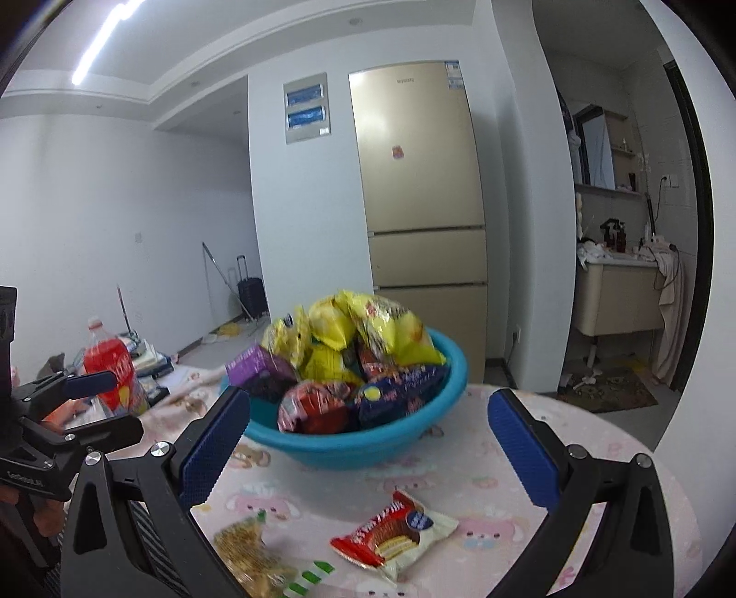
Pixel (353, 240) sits 69.8in from the camera.
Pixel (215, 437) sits 3.0in from the camera.
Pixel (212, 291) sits 116.0in from the camera.
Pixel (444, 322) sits 49.9in from the camera.
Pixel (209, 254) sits 112.4in from the camera.
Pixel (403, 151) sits 42.4in from the camera.
